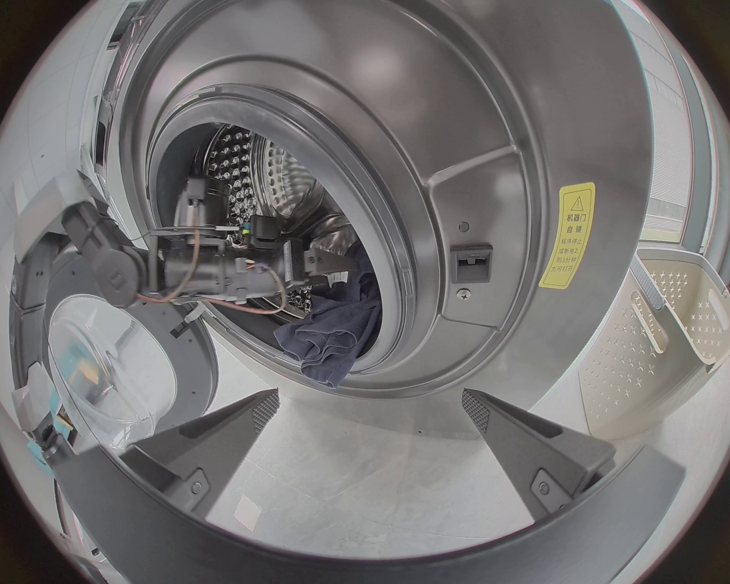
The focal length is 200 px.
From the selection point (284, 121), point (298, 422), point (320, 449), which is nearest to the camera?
point (284, 121)

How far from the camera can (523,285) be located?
0.088 metres

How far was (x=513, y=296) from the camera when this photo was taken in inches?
3.75

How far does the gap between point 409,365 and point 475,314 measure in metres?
0.094

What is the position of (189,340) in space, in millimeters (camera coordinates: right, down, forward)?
(-297, 84, 258)

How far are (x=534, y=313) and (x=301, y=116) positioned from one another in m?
0.161

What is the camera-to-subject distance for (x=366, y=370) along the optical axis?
0.217 metres

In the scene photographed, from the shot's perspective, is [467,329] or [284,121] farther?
[467,329]

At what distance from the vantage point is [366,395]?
10.88 inches

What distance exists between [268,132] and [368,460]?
57.2 cm

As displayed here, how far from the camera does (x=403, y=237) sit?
0.328ft

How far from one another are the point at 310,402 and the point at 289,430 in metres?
0.129

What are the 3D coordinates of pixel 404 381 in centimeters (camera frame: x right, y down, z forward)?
(4.4, 10.3, 21.2)

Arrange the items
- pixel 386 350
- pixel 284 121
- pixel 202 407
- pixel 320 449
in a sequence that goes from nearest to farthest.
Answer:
pixel 284 121, pixel 386 350, pixel 202 407, pixel 320 449

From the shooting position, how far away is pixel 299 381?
339 millimetres

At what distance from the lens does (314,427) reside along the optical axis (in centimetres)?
47.8

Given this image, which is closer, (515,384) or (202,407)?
(515,384)

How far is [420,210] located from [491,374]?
0.494ft

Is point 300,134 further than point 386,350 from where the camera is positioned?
No

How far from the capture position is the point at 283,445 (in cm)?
44.9

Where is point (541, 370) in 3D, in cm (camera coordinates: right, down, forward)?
(14.7, 6.7, 12.3)

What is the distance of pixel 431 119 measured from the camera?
0.060m

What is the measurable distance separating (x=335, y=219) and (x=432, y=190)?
372 mm
